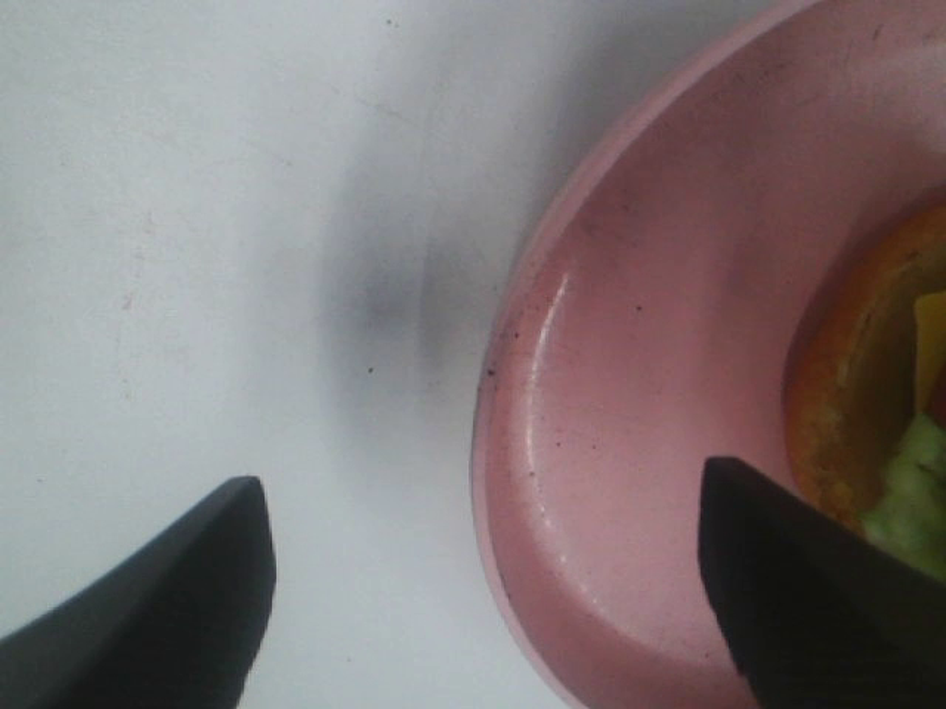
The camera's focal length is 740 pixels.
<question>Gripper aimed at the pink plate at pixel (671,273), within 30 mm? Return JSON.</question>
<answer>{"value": false}</answer>
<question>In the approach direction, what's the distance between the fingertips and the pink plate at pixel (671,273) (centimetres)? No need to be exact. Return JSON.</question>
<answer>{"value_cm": 5}</answer>
